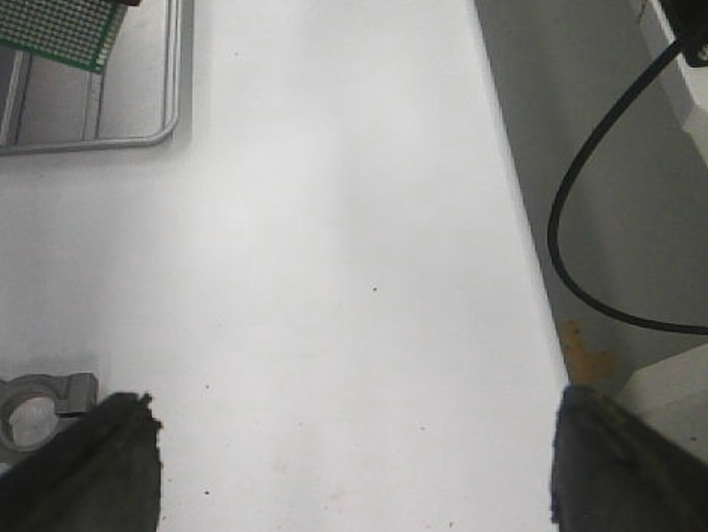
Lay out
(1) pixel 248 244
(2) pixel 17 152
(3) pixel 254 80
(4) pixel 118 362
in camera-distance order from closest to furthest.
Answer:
(4) pixel 118 362
(1) pixel 248 244
(2) pixel 17 152
(3) pixel 254 80

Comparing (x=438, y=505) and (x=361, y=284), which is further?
(x=361, y=284)

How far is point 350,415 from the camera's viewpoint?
1.089 ft

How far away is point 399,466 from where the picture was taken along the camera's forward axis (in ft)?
1.053

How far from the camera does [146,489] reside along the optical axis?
4.27 inches

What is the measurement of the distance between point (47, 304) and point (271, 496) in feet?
0.484

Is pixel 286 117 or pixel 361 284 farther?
pixel 286 117

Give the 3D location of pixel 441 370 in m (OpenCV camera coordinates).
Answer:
(0.040, 0.049, 0.342)

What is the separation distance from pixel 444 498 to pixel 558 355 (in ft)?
0.287

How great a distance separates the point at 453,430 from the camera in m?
0.329

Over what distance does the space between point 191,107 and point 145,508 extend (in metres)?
0.345

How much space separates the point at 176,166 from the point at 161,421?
145mm

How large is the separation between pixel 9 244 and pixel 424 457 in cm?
23.5

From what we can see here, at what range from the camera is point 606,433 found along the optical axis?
9.7 centimetres

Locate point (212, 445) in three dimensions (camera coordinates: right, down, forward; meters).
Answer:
(-0.063, 0.080, 0.326)

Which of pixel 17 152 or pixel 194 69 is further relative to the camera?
pixel 194 69

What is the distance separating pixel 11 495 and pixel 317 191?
32.0cm

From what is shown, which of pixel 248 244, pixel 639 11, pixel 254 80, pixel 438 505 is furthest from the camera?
pixel 639 11

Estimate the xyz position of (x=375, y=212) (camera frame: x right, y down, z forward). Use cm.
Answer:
(1.1, -2.8, 38.6)

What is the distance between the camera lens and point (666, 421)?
2.385 ft

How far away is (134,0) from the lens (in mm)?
293

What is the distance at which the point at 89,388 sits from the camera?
0.328m

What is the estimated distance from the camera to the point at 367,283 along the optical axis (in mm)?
365
